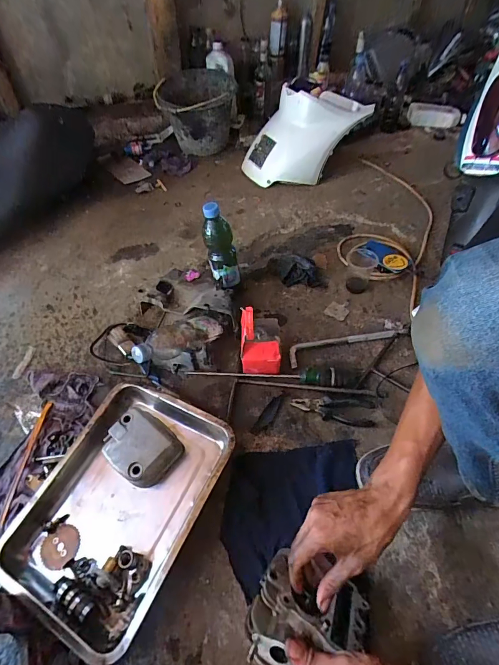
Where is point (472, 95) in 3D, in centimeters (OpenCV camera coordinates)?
(95.6, -101.7, 153.5)

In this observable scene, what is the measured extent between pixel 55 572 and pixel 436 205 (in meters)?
1.255

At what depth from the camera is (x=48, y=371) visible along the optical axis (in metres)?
0.787

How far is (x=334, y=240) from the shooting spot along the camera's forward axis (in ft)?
3.301

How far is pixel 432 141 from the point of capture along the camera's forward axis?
51.85 inches

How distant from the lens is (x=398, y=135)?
1.378m

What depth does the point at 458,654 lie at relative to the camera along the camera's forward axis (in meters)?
0.429

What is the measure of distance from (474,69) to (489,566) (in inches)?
73.04

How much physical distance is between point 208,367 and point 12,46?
1242 mm

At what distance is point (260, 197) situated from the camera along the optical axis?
1152mm

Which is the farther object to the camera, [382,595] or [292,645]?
[382,595]

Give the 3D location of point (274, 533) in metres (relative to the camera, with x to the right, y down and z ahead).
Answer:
(0.039, 0.313, 0.556)

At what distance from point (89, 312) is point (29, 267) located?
0.995 feet

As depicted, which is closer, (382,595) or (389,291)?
(382,595)

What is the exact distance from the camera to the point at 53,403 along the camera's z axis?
0.724 m

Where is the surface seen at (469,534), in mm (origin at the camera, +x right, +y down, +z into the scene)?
(333, 306, 542)

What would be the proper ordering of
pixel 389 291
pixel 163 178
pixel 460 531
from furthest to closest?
pixel 163 178
pixel 389 291
pixel 460 531

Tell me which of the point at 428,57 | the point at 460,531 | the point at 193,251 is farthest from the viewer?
the point at 428,57

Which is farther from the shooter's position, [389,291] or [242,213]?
[242,213]

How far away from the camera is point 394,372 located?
0.723 metres

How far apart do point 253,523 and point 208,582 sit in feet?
0.348

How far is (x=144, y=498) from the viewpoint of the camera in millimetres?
610

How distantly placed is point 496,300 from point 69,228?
3.840ft
